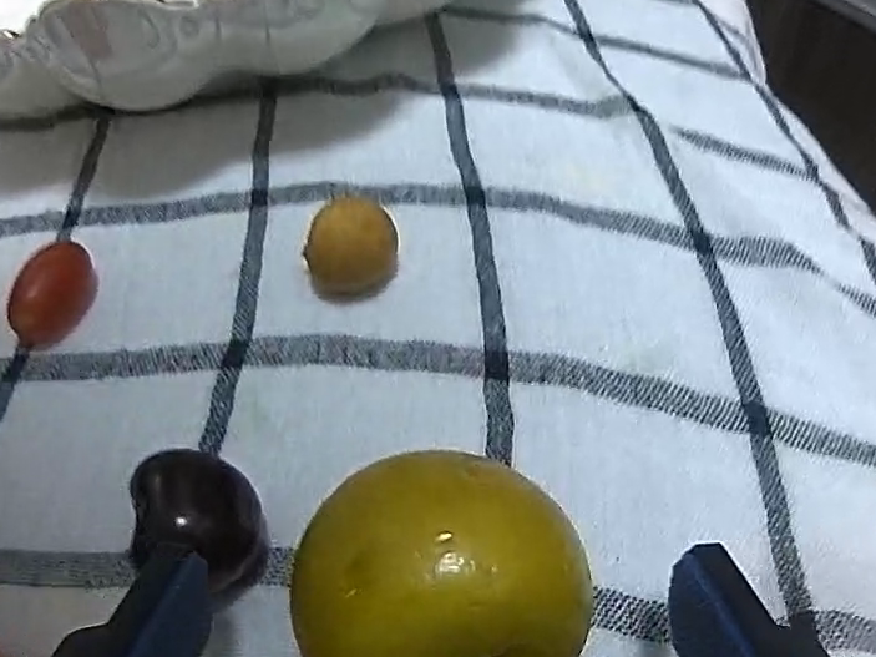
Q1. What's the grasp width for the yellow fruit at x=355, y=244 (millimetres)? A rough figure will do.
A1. about 21 millimeters

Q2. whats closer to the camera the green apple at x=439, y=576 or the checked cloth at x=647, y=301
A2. the green apple

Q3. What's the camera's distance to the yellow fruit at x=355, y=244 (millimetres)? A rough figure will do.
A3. about 176 millimeters

